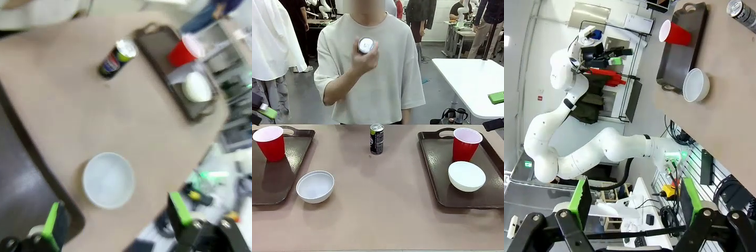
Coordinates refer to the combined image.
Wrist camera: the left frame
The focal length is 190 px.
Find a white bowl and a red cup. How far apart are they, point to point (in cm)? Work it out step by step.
White bowl: pixel (109, 180), depth ~ 40.5 cm
Red cup: pixel (182, 54), depth ~ 58.3 cm
Difference in the image plane ~ 44.6 cm
Depth difference = 58.3 - 40.5 = 17.8 cm
Straight-line distance = sqrt(difference in the image plane**2 + depth difference**2) = sqrt(44.6**2 + 17.8**2) = 48.0 cm
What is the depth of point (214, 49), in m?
1.821
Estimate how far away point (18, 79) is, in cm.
38.3
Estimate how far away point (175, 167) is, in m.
0.516
